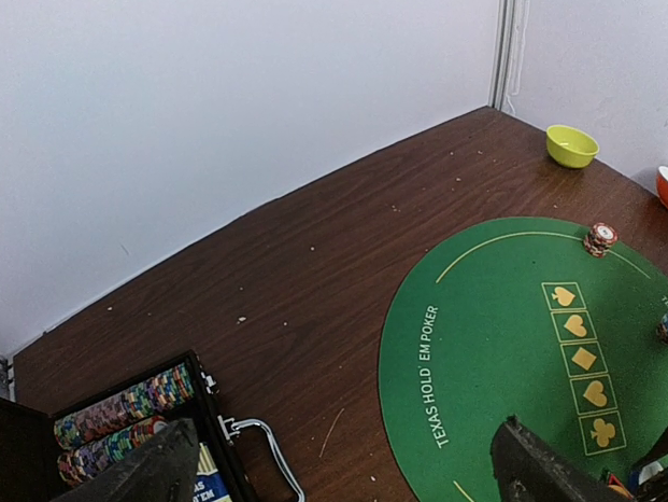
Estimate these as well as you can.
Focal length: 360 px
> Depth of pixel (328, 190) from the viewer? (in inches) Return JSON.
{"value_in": 23.1}
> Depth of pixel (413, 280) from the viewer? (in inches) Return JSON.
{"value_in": 17.3}
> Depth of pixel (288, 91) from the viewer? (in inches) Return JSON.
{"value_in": 19.7}
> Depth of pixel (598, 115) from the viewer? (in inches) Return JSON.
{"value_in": 23.9}
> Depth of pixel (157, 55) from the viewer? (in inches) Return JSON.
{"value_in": 14.3}
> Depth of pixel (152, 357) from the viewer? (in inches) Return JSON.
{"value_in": 15.4}
